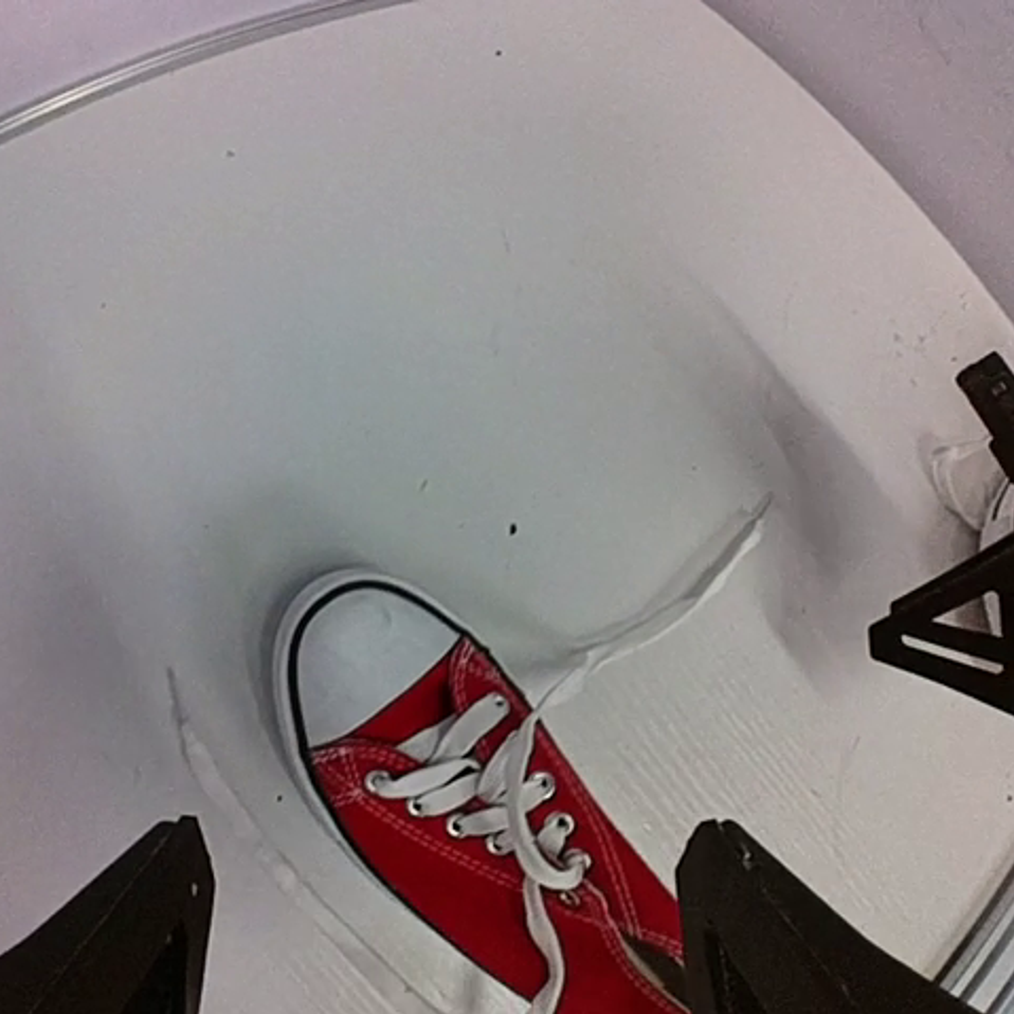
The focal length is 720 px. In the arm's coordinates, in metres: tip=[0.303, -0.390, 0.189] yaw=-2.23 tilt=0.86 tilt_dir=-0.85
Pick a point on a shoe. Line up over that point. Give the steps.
Shoe: at (426, 763)
Spot straight below the gripper: (362, 809)
Error right in the picture ~ 0.021 m
Error up in the picture ~ 0.017 m
Picture right, in the arm's axes = (cos(yaw), sin(yaw)) = (cos(-2.23), sin(-2.23)) = (-0.612, -0.790)
Picture up, in the arm's axes = (-sin(yaw), cos(yaw)) = (0.790, -0.612)
Move = error right * picture right + error up * picture up = 0.021 * (-0.612, -0.790) + 0.017 * (0.790, -0.612) = (0.001, -0.027) m
New position = tip + move = (0.303, -0.390) + (0.001, -0.027) = (0.304, -0.417) m
Length of the move = sqrt(0.001**2 + (-0.027)**2) = 0.027 m
Lined up to begin with (within 0.02 m)? 0.027 >= 0.02, so no
